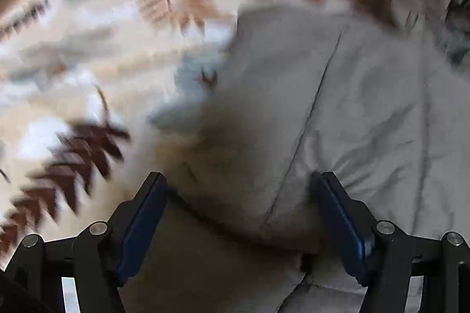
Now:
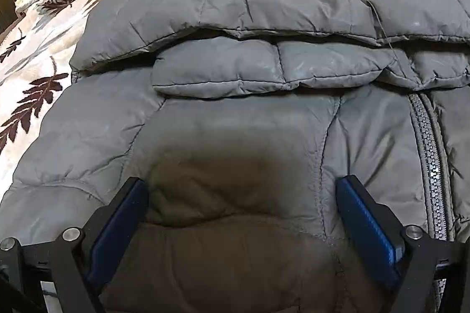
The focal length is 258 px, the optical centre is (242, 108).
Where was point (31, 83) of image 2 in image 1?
[72, 128]
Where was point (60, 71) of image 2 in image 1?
[115, 122]
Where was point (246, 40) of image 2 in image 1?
hidden
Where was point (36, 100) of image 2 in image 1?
[82, 163]
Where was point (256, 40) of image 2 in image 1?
hidden
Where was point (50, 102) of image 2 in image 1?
[108, 177]
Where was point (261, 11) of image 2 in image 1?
hidden
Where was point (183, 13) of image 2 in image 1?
hidden
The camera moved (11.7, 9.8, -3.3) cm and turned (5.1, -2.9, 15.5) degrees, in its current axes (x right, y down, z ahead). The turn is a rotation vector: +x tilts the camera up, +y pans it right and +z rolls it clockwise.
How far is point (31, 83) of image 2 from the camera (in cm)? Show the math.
Same point in image 1: (72, 128)
Lens distortion: too large to triangulate
Estimated depth: about 22.0 cm
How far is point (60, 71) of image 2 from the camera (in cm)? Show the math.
Same point in image 1: (115, 122)
Lens distortion: too large to triangulate
Estimated depth: about 23.4 cm
